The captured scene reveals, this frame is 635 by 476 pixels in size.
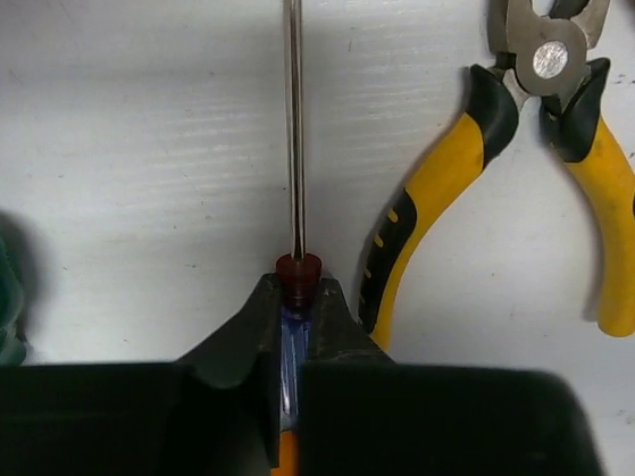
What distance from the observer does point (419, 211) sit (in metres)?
0.130

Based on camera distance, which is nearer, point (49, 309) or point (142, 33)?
point (142, 33)

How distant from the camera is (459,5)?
0.115 m

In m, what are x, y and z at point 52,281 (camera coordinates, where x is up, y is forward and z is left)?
(-0.014, 0.147, 0.087)

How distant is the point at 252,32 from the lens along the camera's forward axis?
0.116 metres

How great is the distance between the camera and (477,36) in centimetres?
11.9

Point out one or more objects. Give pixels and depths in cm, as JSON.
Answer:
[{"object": "purple-handled screwdriver", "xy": [295, 131], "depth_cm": 12.8}]

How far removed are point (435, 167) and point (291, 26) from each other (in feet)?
0.178

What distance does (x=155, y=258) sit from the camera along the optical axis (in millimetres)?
145

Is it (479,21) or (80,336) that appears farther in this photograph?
(80,336)

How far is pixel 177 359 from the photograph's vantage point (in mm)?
80

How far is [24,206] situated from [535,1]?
156 millimetres

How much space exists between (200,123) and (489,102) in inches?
3.12

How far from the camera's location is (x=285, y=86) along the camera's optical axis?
0.122m

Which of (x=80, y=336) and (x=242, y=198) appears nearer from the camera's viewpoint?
(x=242, y=198)

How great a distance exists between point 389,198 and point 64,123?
96 mm

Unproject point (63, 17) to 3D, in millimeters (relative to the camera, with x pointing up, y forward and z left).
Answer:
(56, 112, 64)

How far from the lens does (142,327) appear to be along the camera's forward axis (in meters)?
0.157
